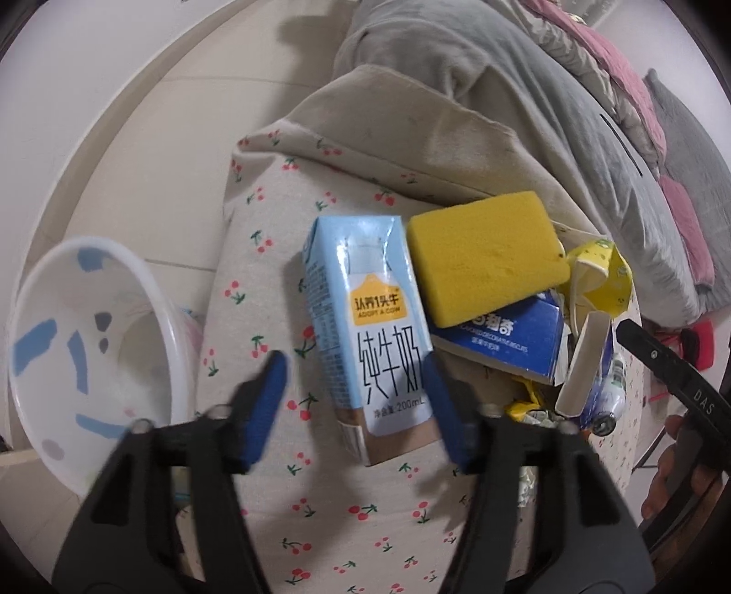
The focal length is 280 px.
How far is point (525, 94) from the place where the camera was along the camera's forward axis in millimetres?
123

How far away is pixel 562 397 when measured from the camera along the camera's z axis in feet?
0.48

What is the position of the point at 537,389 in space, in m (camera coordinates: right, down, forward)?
(0.131, 0.073, 0.161)

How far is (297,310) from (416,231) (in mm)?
75

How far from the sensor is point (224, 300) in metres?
0.14

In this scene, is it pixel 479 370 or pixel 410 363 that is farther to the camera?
pixel 479 370

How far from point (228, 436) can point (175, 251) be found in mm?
479

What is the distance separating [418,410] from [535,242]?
10.5cm

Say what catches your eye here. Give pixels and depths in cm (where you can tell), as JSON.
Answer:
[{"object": "cherry-print cloth", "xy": [260, 293], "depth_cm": 14.5}, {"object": "white plastic basin", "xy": [82, 347]}, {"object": "blue biscuit box", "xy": [502, 338], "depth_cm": 14.5}, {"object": "yellow sponge", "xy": [484, 256], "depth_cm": 12.8}, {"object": "light blue milk carton", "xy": [365, 320], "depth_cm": 11.7}]

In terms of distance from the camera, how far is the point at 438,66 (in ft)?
0.36

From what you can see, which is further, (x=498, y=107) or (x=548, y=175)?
(x=548, y=175)

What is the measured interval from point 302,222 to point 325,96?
0.08 metres

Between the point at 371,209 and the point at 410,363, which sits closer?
the point at 410,363

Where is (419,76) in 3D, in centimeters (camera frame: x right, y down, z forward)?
(3.5, -11.4, 11.7)

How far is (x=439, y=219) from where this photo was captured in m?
0.14

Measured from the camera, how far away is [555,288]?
169 millimetres

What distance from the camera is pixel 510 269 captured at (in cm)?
12.5

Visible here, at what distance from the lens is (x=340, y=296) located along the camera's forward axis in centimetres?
11.7
